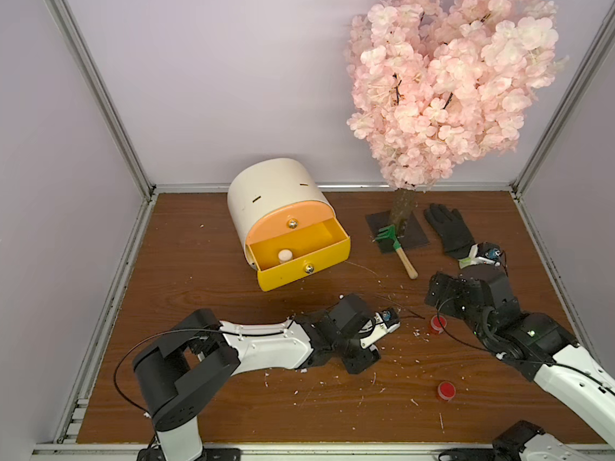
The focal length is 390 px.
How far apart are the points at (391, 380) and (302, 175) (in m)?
0.497
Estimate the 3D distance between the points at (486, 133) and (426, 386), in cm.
54.1
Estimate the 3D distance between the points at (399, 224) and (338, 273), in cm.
21.4
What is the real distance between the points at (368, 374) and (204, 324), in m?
0.497
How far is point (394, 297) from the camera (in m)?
0.984
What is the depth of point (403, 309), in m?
0.965
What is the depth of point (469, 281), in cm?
58.4
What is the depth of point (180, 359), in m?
0.499
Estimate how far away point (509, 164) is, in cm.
118.9
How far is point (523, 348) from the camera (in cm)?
51.8
